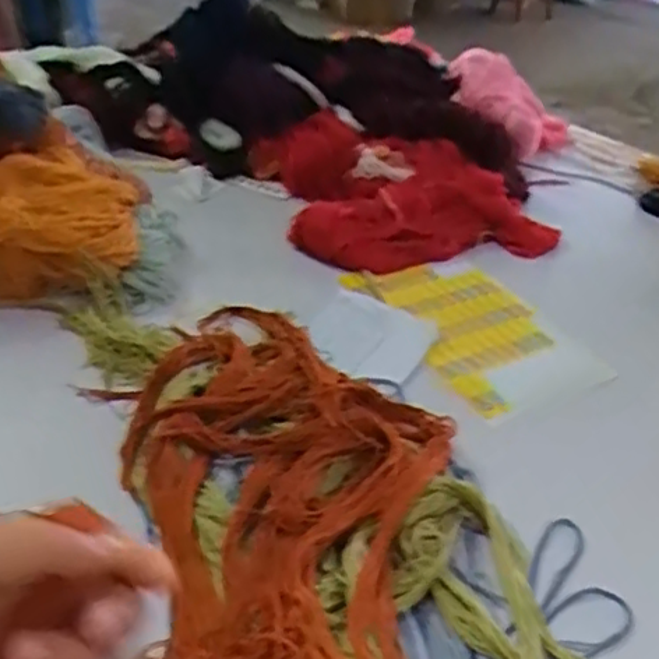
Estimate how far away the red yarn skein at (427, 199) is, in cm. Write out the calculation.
Edges: (249, 164), (558, 242)
Actual size ~ 39.1 cm
Size in the image = sqrt((558 - 249)**2 + (242 - 164)**2) = 319 px
Focal length ~ 780 px
Depth = focal length * actual size / size in the image = 780 * 39.1 / 319 = 95.6 cm
